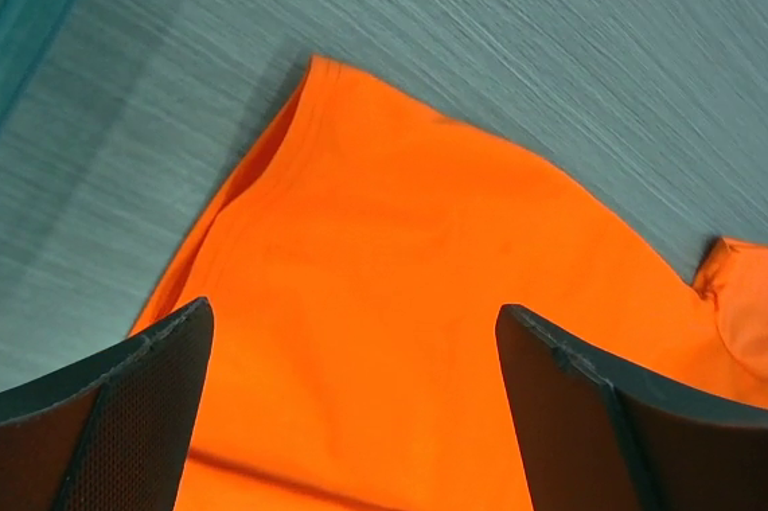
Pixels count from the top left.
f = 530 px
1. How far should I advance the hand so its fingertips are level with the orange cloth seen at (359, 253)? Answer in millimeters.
104
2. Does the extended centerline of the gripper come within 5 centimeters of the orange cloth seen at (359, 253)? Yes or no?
no
